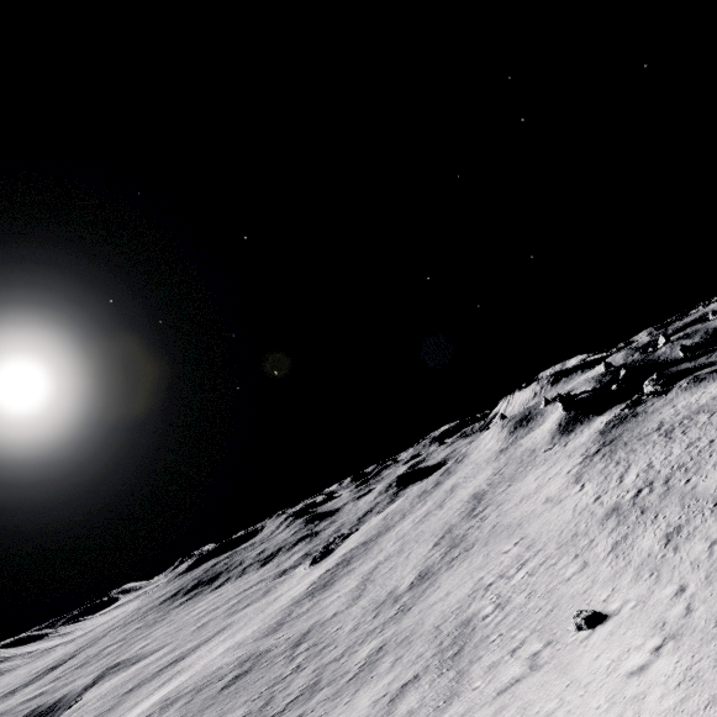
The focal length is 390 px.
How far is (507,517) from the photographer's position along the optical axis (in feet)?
139

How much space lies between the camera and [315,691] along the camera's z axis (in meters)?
29.9

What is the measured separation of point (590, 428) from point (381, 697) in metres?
46.5

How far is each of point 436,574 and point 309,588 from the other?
41.1 meters

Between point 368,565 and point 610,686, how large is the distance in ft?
185

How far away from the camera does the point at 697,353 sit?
74.4 meters

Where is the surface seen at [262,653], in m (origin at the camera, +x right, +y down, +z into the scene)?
(-11.50, 35.14, 46.45)

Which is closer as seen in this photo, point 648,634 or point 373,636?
point 648,634

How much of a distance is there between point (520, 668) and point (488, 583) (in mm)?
13571

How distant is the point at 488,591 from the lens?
29.7 metres

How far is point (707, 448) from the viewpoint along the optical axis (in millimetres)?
27248

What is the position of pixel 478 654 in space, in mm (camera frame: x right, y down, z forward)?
(6666, 16623, 22295)

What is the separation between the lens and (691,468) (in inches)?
1025

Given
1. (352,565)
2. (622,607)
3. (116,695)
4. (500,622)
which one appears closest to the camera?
(622,607)

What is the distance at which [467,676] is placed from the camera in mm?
20742

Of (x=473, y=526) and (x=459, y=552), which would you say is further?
(x=473, y=526)

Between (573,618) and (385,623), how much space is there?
22164 mm

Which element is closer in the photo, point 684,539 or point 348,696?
point 684,539

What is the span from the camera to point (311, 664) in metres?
35.6

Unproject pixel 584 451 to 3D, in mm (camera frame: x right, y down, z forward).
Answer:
(27221, 11281, 48673)

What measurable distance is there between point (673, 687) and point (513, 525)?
96.4 feet

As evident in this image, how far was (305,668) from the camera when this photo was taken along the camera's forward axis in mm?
35416

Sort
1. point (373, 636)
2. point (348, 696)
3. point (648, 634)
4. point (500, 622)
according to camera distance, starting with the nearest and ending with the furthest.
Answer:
point (648, 634), point (500, 622), point (348, 696), point (373, 636)
